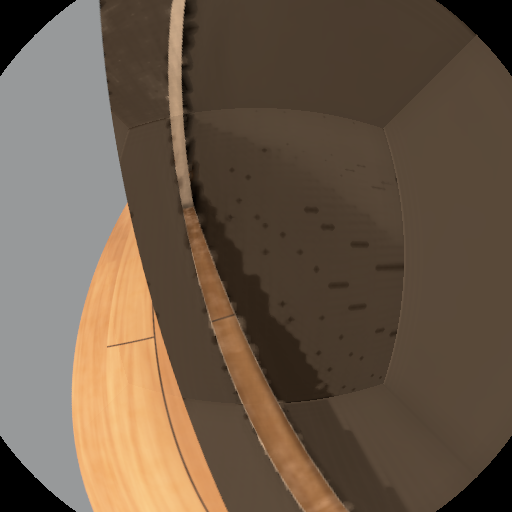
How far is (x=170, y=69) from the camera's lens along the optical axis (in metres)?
0.470

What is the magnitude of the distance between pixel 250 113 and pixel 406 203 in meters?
0.118

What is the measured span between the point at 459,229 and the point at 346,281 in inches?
1.99

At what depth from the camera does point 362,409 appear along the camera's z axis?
0.223ft

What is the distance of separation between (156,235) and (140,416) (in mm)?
408

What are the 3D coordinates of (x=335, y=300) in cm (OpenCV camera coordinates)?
(3.7, 2.1, 8.1)

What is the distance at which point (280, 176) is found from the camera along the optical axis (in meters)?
0.099

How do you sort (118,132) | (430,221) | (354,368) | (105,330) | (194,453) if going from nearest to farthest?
1. (118,132)
2. (430,221)
3. (354,368)
4. (194,453)
5. (105,330)

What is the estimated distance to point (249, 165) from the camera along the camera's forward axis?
5.28 inches

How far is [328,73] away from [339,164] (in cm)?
3.8

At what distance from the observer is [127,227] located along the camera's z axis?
0.781 meters

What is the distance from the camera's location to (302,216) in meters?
0.091

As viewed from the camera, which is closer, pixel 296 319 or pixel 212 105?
pixel 296 319

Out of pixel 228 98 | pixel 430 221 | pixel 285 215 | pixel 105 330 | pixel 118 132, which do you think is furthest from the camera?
pixel 105 330

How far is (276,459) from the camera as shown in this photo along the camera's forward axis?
0.573 feet

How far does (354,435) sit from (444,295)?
0.395 feet

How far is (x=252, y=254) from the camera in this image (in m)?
0.183

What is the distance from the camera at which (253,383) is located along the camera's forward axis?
0.294 m

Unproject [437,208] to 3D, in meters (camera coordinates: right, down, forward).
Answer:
(0.046, -0.012, 0.031)

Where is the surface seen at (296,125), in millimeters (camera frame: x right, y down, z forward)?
(19, -61, 72)

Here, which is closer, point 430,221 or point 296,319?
point 430,221

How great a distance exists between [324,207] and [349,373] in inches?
3.36
